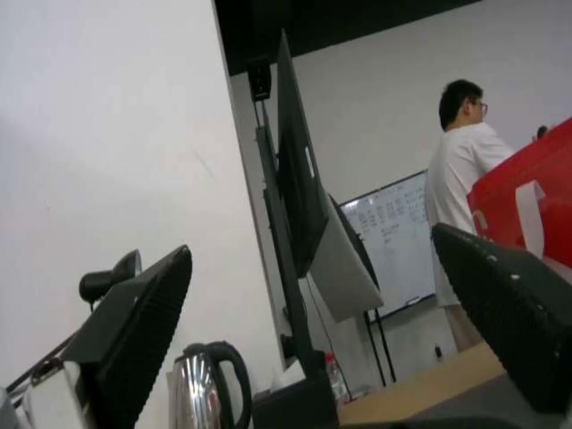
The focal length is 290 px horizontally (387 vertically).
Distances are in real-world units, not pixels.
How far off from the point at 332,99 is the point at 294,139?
7.766ft

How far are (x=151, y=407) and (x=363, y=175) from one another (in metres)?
2.631

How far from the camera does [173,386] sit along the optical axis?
753 mm

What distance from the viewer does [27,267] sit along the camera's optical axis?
89.8cm

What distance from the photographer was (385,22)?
10.804ft

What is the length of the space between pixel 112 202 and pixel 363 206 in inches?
96.33

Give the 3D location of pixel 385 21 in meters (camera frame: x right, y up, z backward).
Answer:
(1.135, 1.697, -3.295)

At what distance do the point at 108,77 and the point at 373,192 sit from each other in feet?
8.309

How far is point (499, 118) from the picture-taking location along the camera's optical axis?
3.179 metres

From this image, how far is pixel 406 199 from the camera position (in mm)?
2992

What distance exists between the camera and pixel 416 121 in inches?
124.30

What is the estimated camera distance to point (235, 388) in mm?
846

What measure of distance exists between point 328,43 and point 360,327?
2.329 m

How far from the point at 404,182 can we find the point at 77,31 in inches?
111.56

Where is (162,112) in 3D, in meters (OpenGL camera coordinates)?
(-0.417, 0.270, -0.972)

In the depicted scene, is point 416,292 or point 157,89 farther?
point 416,292

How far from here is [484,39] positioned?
333.4 centimetres

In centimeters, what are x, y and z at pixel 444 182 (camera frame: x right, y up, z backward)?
(77.9, 13.5, -141.6)

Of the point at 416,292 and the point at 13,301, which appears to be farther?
the point at 416,292

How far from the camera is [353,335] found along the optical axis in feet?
9.248

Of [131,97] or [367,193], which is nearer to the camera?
[131,97]
